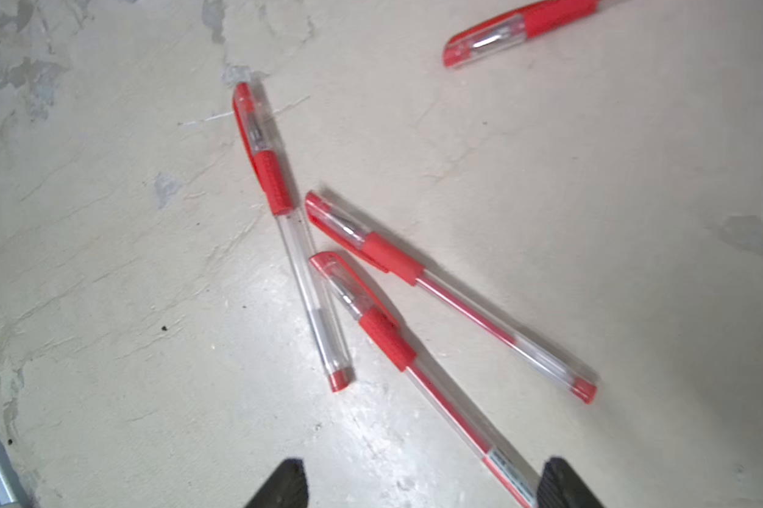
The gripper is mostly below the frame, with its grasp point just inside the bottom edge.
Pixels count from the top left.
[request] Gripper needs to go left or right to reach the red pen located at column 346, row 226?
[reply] I'd say left.
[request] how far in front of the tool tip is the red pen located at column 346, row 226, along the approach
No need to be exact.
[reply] About 11 centimeters, forward only.
